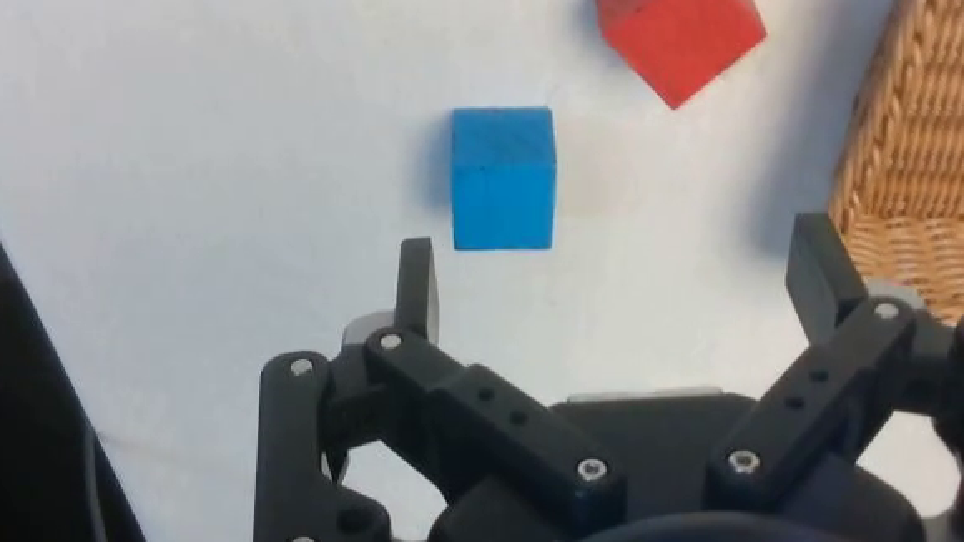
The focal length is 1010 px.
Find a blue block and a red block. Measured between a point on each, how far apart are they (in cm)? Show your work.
Blue block: pixel (502, 177), depth ≈ 46.6 cm
Red block: pixel (680, 24), depth ≈ 41.3 cm
Difference across the image ≈ 8.7 cm
Depth difference = 46.6 - 41.3 = 5.3 cm
Straight-line distance = √(difference across the image² + depth difference²) = √(8.7² + 5.3²) = 10.2 cm
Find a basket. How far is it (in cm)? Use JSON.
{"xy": [934, 133], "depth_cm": 48.8}
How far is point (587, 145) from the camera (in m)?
0.511
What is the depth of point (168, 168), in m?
0.523
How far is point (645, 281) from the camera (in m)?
0.574
